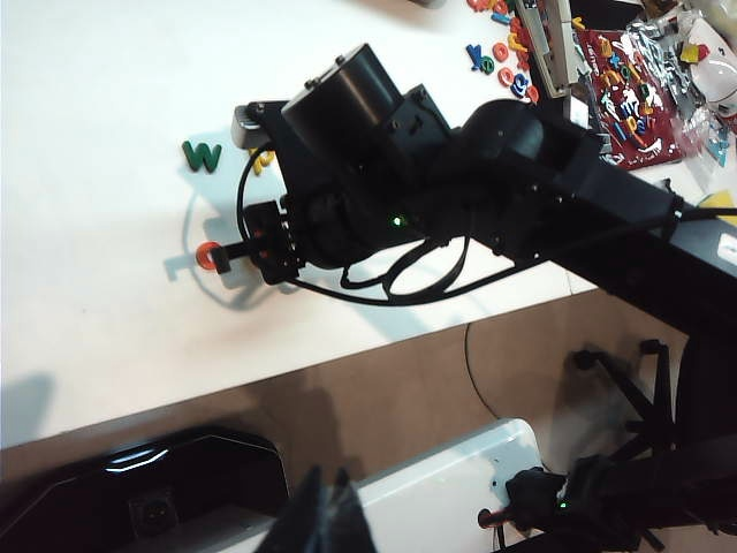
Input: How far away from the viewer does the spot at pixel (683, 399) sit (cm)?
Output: 141.7 centimetres
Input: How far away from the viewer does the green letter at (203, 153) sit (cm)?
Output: 45.3 centimetres
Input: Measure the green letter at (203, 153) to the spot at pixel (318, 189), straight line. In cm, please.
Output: 15.2 centimetres
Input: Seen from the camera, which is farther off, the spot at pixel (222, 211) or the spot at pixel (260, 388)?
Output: the spot at pixel (260, 388)
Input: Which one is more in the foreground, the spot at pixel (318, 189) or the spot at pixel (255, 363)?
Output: the spot at pixel (318, 189)
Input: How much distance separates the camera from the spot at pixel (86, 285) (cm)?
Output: 39.3 centimetres
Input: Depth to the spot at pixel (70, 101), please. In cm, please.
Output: 40.6 centimetres
